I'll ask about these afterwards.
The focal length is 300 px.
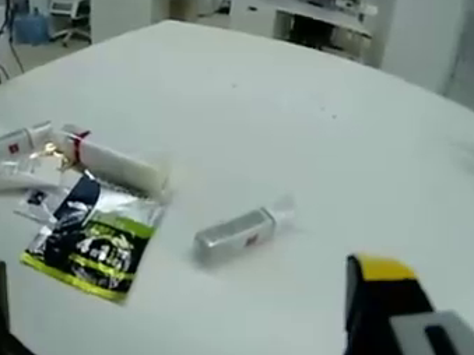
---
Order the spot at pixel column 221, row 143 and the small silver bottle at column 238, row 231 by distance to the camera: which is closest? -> For the spot at pixel column 221, row 143 versus the small silver bottle at column 238, row 231, closer to the camera is the small silver bottle at column 238, row 231.
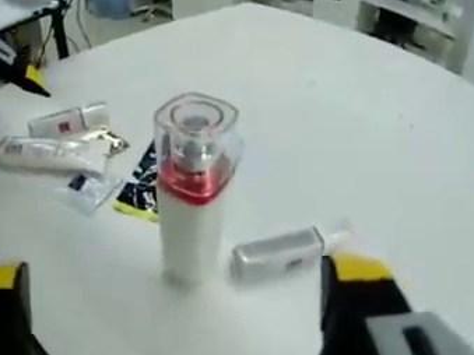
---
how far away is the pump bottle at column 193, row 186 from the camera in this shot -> The pump bottle at column 193, row 186 sits 6 inches from the camera.
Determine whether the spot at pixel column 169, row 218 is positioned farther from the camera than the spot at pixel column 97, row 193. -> No.
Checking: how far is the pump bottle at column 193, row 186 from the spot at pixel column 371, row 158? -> From the pump bottle at column 193, row 186 to the spot at pixel column 371, row 158 it is 13 inches.
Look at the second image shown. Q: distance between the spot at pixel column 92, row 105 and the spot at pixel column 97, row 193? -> Between the spot at pixel column 92, row 105 and the spot at pixel column 97, row 193, the distance is 6 inches.
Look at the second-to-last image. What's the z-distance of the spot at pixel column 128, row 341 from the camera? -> Measured from the camera, the spot at pixel column 128, row 341 is 8 inches away.
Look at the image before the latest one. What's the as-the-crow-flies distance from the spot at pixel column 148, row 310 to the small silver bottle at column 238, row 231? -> Going straight from the spot at pixel column 148, row 310 to the small silver bottle at column 238, row 231 covers 5 inches.
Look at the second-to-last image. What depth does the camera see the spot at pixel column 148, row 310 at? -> From where the picture was taken, the spot at pixel column 148, row 310 is about 9 inches away.
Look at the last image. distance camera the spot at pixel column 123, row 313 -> From where the picture was taken, the spot at pixel column 123, row 313 is about 9 inches away.
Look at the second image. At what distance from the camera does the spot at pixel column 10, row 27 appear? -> Seen from the camera, the spot at pixel column 10, row 27 lies at a depth of 16 inches.
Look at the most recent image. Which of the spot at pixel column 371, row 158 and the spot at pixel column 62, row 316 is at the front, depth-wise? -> Between the spot at pixel column 371, row 158 and the spot at pixel column 62, row 316, the lens is nearest to the spot at pixel column 62, row 316.
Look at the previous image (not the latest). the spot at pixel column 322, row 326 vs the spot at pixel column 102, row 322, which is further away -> In terms of distance to the camera, between the spot at pixel column 322, row 326 and the spot at pixel column 102, row 322 the larger belongs to the spot at pixel column 322, row 326.
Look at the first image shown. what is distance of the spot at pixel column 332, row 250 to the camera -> Seen from the camera, the spot at pixel column 332, row 250 lies at a depth of 13 inches.
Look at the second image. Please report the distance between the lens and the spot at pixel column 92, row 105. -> The range from the camera to the spot at pixel column 92, row 105 is 15 inches.
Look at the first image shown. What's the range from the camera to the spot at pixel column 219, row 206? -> In camera coordinates, the spot at pixel column 219, row 206 has a depth of 14 inches.
